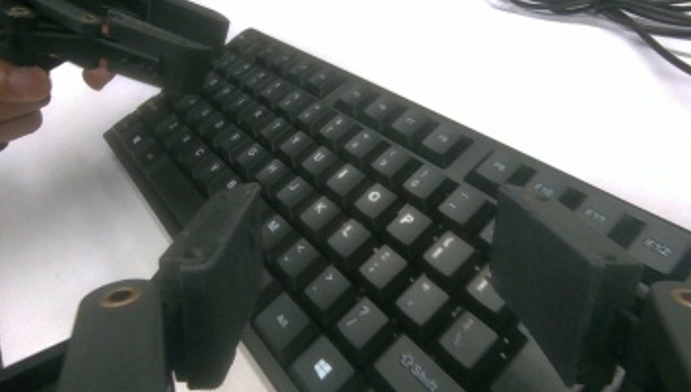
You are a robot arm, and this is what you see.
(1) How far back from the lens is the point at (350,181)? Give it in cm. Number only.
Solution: 18.1
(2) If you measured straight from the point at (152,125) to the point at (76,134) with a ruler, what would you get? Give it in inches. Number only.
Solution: 3.9
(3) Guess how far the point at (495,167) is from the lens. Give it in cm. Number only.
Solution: 16.4
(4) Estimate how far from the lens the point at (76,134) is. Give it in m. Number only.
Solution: 0.310
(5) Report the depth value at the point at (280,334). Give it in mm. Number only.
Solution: 148
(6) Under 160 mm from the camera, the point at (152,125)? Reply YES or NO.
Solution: NO.
